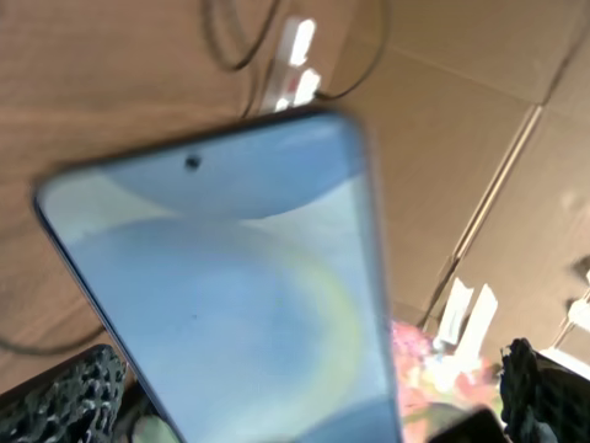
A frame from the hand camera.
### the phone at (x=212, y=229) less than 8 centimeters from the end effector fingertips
Yes.

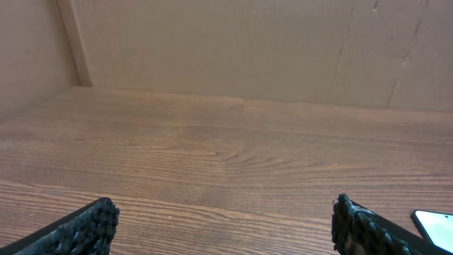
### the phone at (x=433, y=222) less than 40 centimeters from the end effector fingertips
Yes.

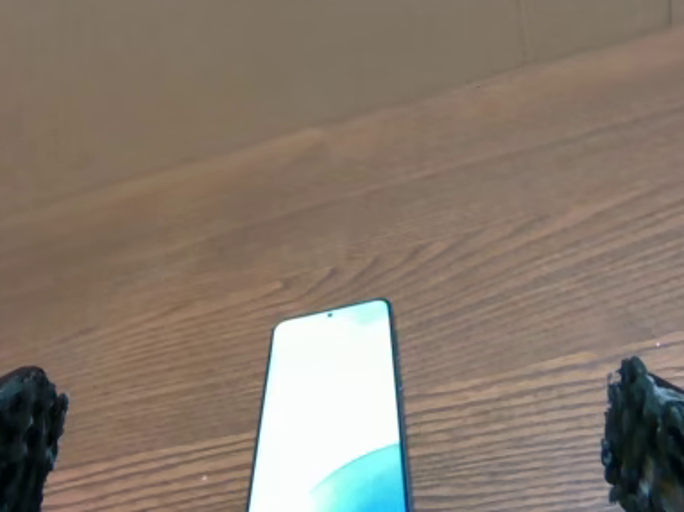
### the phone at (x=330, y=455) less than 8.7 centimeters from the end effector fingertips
No.

